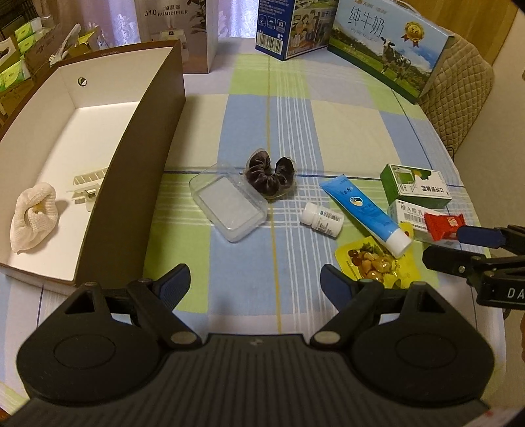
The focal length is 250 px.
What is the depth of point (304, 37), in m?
0.46
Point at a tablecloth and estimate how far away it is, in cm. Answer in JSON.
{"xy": [344, 131], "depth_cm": 36.8}
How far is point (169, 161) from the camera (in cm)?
31.1
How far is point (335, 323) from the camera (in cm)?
6.8
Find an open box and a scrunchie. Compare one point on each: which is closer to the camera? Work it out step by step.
Open box: pixel (137, 171), depth ~ 21.5 cm
Scrunchie: pixel (270, 176), depth ~ 27.5 cm
Comparison: 21.5 < 27.5
Answer: open box
